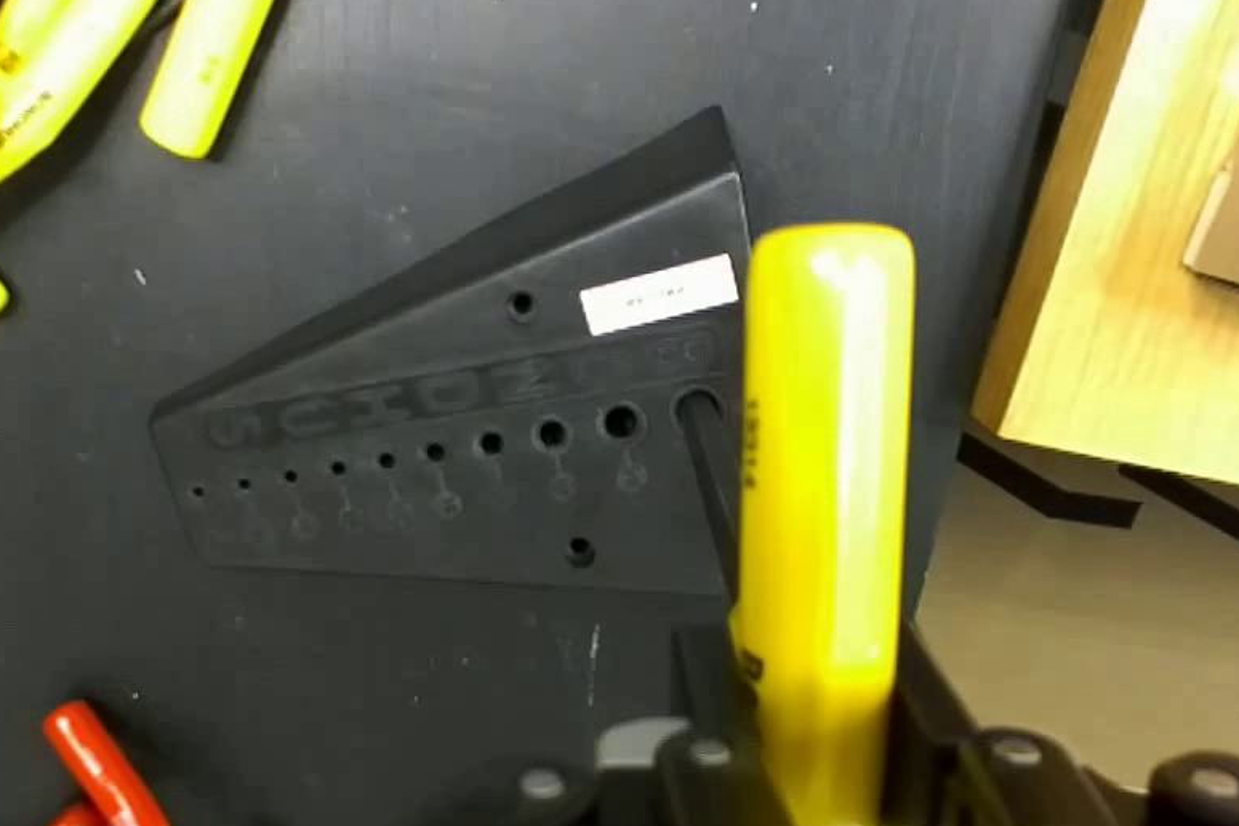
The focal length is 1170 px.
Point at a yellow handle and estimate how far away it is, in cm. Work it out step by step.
Location: (834, 269)
Endpoints: (740, 563), (900, 570)
Size in pixels = √((900 − 740)² + (570 − 563)²) = 160 px
True size ≈ 2.0 cm
Depth = focal length × true size ÷ size in pixels = 1170 × 2.0 ÷ 160 = 14.6 cm
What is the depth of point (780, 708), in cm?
14.8
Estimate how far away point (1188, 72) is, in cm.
32.8
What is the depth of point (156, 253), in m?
0.363
